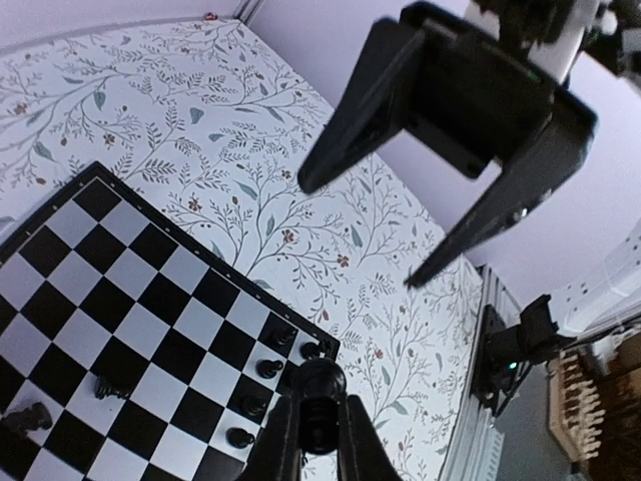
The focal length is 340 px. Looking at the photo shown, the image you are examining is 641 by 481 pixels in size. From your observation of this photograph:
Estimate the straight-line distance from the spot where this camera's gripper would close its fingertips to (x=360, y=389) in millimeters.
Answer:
255

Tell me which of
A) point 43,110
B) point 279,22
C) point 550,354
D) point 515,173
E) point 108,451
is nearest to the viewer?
point 515,173

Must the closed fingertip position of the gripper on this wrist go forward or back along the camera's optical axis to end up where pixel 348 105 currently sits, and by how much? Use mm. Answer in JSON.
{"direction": "forward", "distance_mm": 31}

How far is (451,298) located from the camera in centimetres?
50.8

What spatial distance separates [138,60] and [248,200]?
245 mm

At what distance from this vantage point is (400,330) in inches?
15.84

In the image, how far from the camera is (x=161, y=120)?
1.111 feet

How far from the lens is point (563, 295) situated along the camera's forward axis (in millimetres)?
381

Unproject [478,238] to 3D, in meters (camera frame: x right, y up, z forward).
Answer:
(0.055, -0.001, 0.109)

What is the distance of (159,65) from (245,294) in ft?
1.060

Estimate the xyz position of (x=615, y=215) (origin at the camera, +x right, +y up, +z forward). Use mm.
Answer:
(578, 38, 489)

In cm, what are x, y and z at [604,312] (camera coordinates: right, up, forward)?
(36.9, -9.8, 32.6)

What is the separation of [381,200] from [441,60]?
410 mm

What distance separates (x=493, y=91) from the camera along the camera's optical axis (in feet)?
0.356

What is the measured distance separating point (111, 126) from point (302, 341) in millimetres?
285

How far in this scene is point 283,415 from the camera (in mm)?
76

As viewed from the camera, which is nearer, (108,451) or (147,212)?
(108,451)

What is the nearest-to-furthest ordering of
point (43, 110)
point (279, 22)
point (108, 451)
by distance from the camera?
point (108, 451) < point (43, 110) < point (279, 22)

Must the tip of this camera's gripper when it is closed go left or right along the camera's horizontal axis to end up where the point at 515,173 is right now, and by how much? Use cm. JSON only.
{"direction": "right", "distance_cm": 6.8}

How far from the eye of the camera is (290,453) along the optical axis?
0.205 feet

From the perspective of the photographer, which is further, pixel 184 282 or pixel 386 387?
pixel 386 387

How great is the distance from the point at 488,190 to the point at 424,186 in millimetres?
530

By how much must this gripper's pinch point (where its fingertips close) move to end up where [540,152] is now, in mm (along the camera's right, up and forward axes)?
(79, 81, 8)

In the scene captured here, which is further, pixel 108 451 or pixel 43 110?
pixel 43 110

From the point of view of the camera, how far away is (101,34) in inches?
13.38

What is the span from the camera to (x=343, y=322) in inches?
13.96

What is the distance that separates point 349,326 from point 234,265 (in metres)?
0.139
